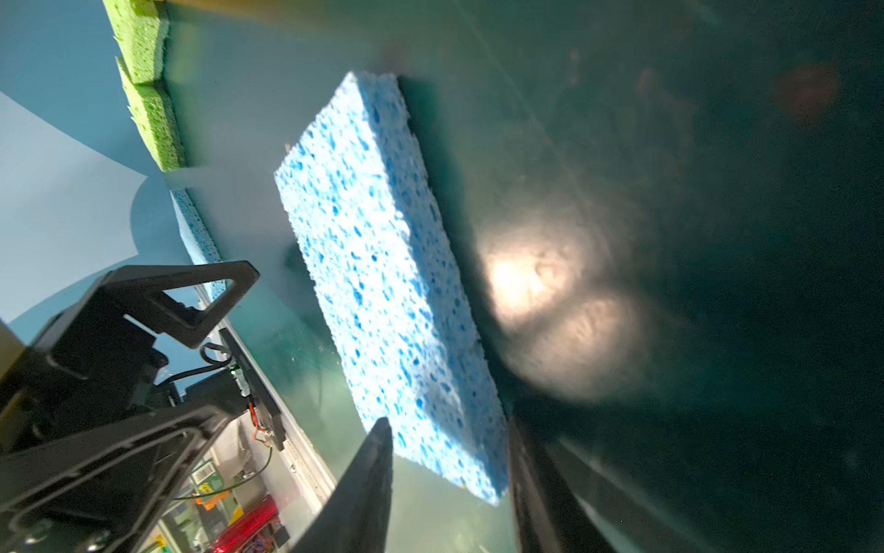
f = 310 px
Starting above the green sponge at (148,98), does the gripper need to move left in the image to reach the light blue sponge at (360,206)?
no
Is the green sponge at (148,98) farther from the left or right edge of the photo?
right
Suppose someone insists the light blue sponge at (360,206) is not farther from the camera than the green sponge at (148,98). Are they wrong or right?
right
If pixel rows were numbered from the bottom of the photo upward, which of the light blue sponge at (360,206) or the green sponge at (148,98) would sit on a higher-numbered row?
the green sponge
